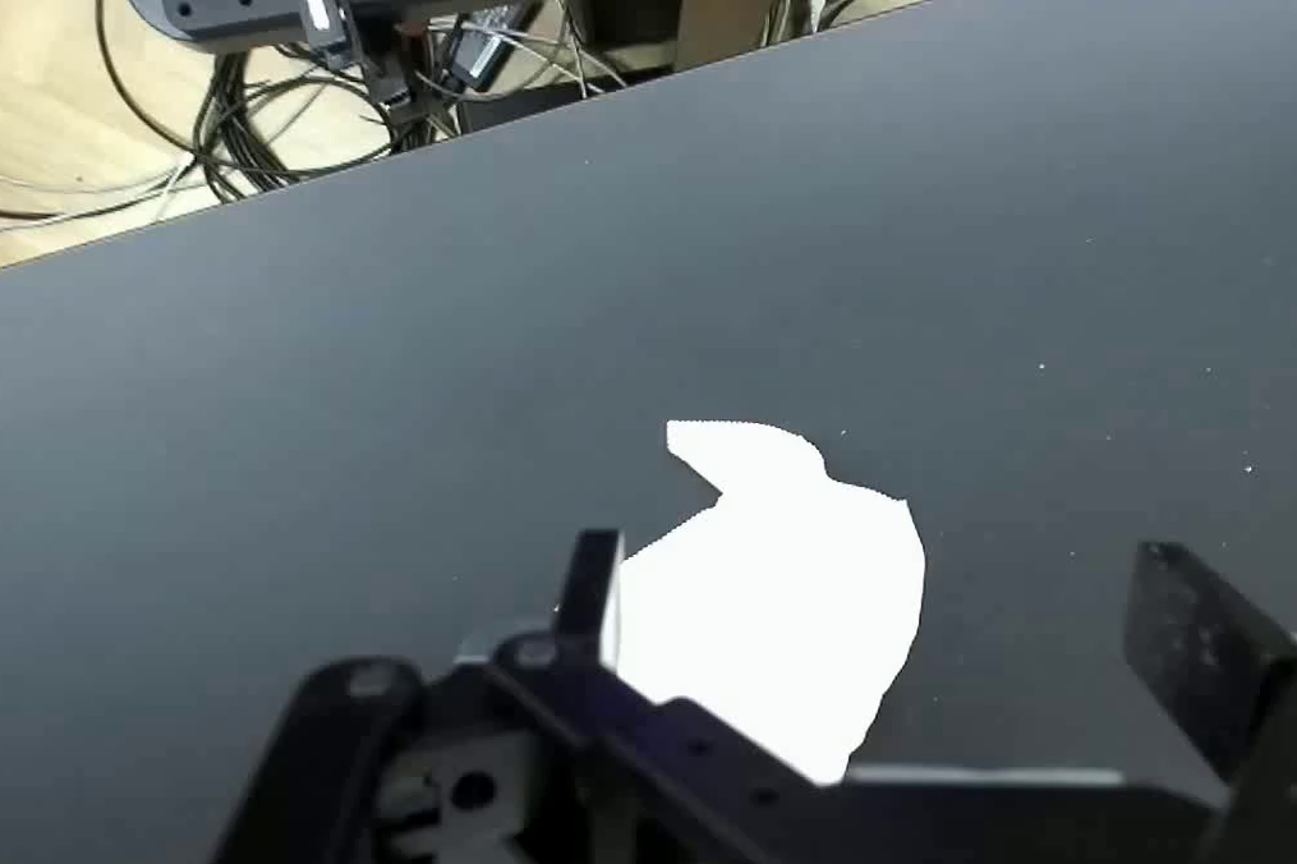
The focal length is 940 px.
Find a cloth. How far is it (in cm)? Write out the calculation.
Location: (776, 600)
Opposite edges: (662, 536), (907, 657)
Span in the image = √((907 − 662)² + (657 − 536)²) = 273 px
Real span ≈ 16.7 cm
Depth = focal length × real span / span in the image = 940 × 16.7 / 273 = 57.5 cm
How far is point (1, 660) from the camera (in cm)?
52.9
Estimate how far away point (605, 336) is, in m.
0.53
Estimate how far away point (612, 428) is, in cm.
53.3
